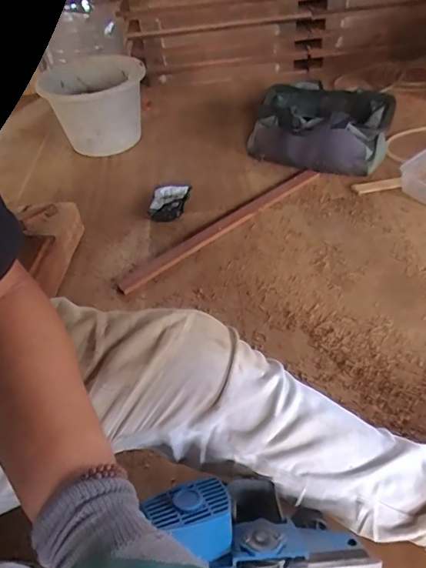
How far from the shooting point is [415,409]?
2.018 feet

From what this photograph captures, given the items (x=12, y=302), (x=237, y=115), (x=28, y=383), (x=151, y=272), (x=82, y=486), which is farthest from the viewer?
(x=237, y=115)

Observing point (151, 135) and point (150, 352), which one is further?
point (151, 135)

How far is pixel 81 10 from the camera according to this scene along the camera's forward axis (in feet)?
3.998

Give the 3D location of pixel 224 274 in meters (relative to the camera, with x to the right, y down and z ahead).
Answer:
(0.022, -0.018, 0.831)

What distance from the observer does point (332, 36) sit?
1302 mm

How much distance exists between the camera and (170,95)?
54.82 inches

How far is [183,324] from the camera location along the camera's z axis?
0.490m

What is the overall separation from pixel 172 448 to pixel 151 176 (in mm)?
751

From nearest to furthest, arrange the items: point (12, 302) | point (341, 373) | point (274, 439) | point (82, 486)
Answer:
point (82, 486), point (12, 302), point (274, 439), point (341, 373)

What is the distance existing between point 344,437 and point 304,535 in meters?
0.104

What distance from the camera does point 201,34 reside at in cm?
132.6

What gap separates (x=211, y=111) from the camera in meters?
1.320

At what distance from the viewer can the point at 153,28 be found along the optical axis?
4.224 ft

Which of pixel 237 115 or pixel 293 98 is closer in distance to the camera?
pixel 293 98

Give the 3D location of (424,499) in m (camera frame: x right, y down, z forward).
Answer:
(0.218, 0.222, 0.465)

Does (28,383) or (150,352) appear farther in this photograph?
(150,352)

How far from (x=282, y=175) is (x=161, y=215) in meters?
0.308

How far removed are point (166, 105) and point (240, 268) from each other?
0.773m

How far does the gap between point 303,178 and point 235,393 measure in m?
0.657

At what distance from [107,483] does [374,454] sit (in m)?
0.311

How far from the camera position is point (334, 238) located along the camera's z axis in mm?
878

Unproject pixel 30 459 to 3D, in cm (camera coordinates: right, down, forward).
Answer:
(-12.2, 11.8, 30.1)
